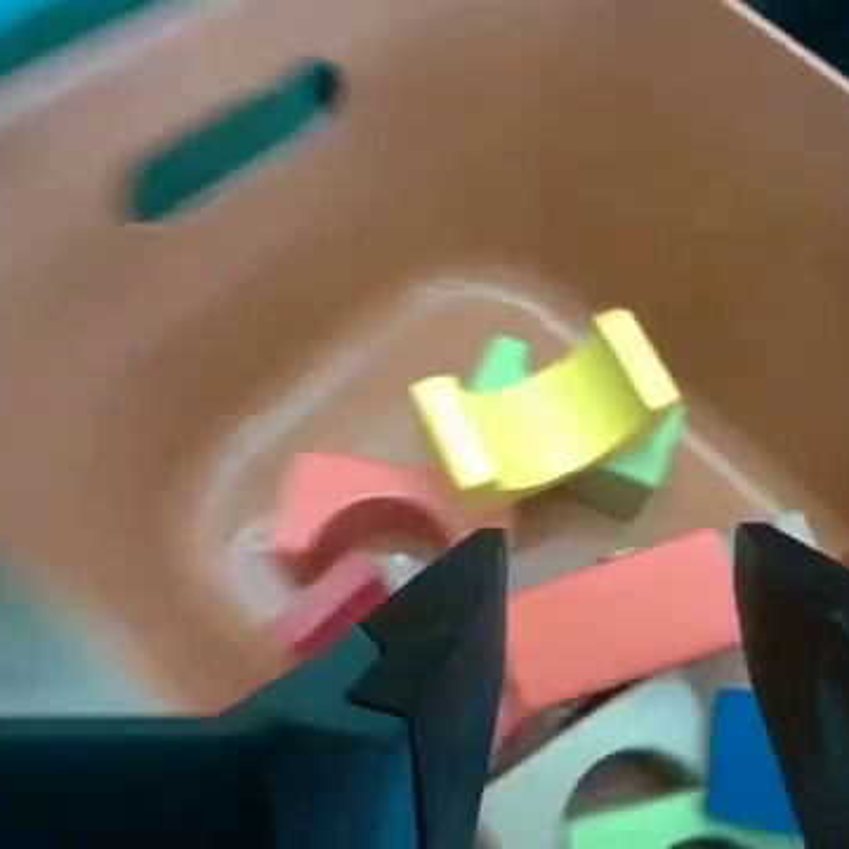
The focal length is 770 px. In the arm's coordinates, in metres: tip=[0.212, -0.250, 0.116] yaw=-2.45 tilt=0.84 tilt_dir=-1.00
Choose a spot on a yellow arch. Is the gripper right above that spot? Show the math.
Yellow arch: at (545, 406)
Where the gripper would land: (540, 661)
Error right in the picture ~ -0.002 m
Error up in the picture ~ 0.057 m
Picture right, in the arm's axes = (cos(yaw), sin(yaw)) = (cos(-2.45), sin(-2.45)) = (-0.770, -0.638)
Picture up, in the arm's axes = (-sin(yaw), cos(yaw)) = (0.638, -0.770)
Move = error right * picture right + error up * picture up = -0.002 * (-0.770, -0.638) + 0.057 * (0.638, -0.770) = (0.038, -0.043) m
Goal = tip + move = (0.212, -0.250) + (0.038, -0.043) = (0.250, -0.293) m
Distance to move = sqrt(0.038**2 + (-0.043)**2) = 0.057 m
Lined up (within 0.02 m)? 0.057 >= 0.02, so no
